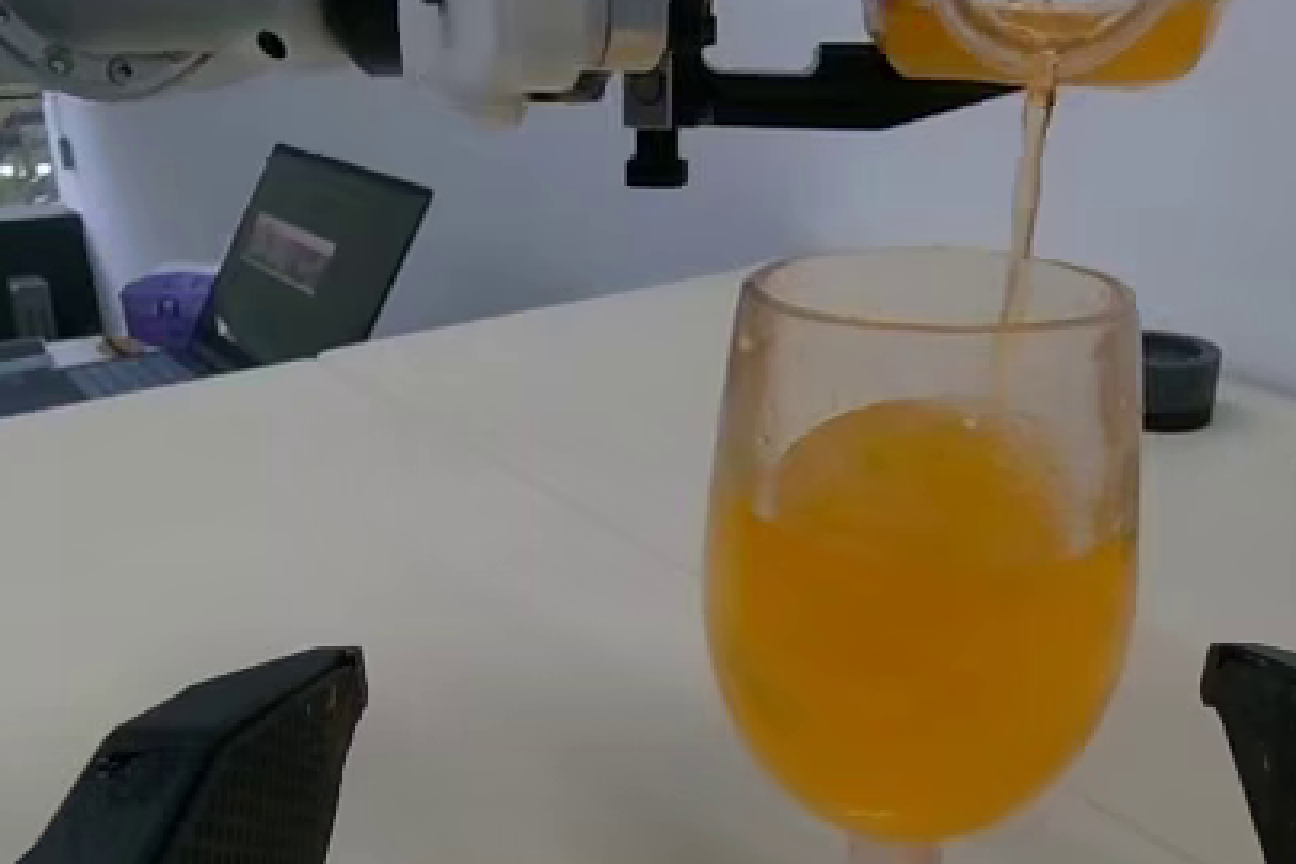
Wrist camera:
If you swept your gaze across the photo from one side edge to the other, which edge, right or left, should you start from to reach the drink as early as possible?
right

When adding a border on one side to centre the drink, which side is left without a border, left or right?
left

